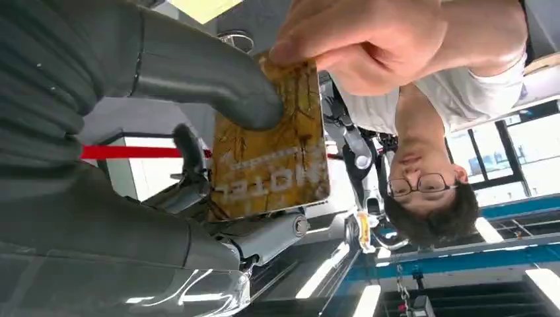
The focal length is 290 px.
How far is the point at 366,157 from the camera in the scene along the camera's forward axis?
5.718ft

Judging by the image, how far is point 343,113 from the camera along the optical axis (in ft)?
6.01

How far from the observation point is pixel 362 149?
1.75 meters

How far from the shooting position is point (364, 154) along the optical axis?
5.736 feet

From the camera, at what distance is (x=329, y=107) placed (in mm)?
1920

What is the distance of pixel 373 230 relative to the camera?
203.0 cm

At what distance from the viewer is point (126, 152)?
1.05 meters
